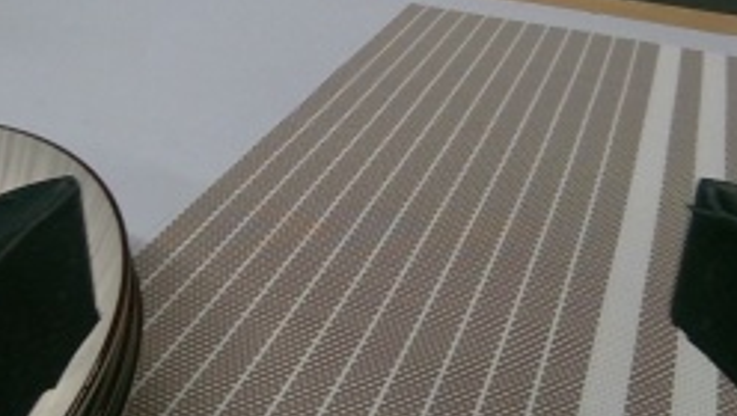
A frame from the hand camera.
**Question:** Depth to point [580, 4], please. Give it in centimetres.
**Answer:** 44.8

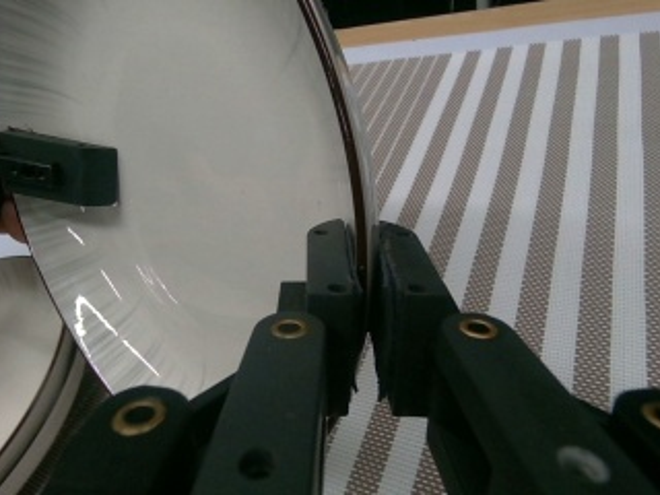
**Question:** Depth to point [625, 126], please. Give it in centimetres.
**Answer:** 24.5

